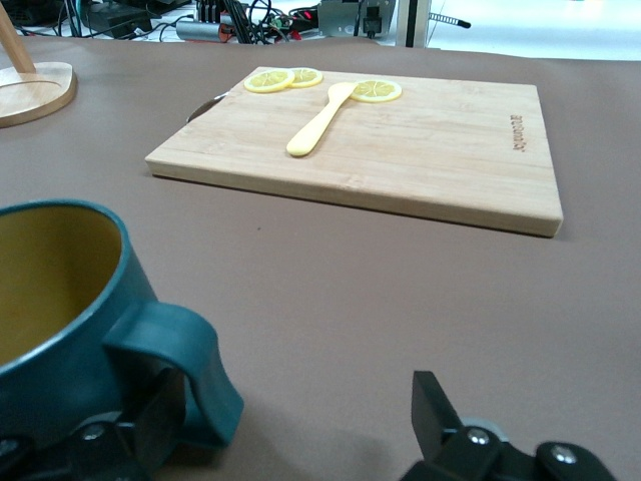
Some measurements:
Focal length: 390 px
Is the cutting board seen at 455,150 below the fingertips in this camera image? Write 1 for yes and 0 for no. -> 0
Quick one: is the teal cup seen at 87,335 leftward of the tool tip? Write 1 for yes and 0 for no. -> 1
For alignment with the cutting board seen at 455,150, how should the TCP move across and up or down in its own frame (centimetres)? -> right by 12 cm, up by 13 cm
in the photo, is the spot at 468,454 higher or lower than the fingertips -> lower
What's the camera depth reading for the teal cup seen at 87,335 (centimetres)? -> roughly 10 cm
